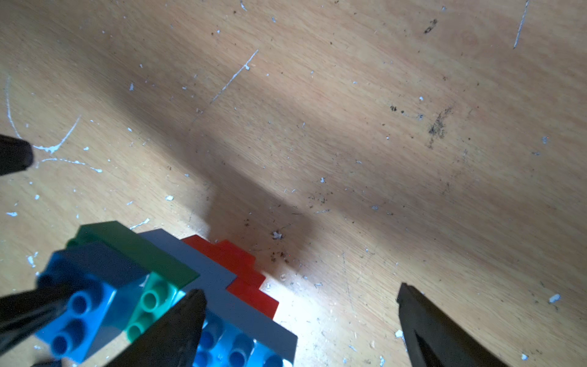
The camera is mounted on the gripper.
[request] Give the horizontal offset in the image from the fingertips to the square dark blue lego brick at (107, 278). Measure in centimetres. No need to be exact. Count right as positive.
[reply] -8
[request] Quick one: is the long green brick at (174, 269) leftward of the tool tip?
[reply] yes
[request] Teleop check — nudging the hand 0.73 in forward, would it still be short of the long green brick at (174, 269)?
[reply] no
